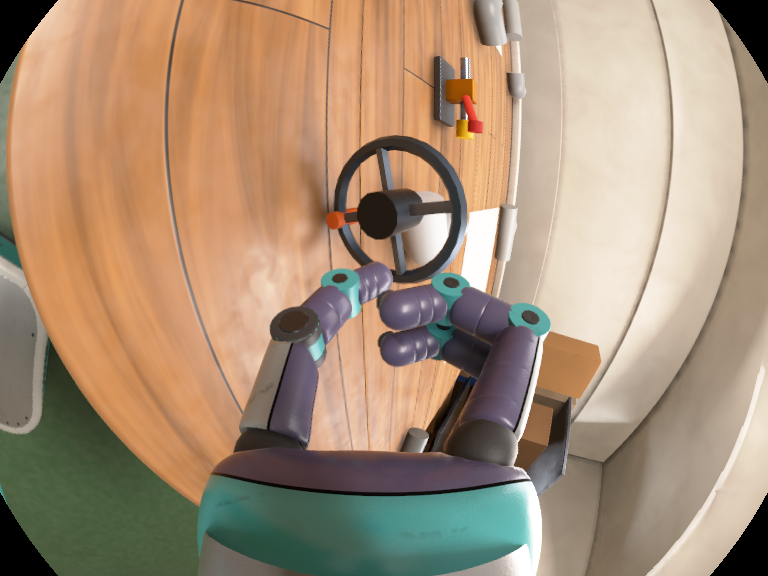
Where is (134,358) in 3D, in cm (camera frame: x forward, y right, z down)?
(11.0, -16.1, 4.5)

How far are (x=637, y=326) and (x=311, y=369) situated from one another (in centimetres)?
217.1

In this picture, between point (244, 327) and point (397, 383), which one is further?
point (397, 383)

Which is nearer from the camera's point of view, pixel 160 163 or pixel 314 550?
pixel 314 550

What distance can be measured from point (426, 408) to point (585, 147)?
1.72 metres

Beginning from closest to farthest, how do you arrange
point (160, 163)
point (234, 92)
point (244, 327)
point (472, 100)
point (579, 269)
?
point (160, 163) → point (234, 92) → point (244, 327) → point (472, 100) → point (579, 269)

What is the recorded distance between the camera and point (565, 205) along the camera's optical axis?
1.35 m

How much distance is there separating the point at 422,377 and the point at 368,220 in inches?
22.63

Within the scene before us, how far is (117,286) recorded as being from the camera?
0.314ft

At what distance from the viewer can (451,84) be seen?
33.0cm

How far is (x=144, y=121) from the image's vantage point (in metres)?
0.08

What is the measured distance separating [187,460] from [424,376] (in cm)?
61.6

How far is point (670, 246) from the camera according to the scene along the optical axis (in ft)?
3.07

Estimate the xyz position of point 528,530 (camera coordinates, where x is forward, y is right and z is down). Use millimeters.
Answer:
(25, 24, 40)

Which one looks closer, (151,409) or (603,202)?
(151,409)

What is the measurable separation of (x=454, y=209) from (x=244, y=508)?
0.589ft

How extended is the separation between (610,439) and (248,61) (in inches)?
122.72

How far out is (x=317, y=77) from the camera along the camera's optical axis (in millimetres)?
170

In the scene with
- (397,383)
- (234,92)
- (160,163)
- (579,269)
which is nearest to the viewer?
(160,163)

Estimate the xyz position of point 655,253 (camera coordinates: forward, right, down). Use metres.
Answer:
(1.033, 1.761, -0.224)

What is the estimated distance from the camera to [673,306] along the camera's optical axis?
1007 millimetres

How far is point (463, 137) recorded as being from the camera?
369mm

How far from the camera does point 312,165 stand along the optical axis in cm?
20.3
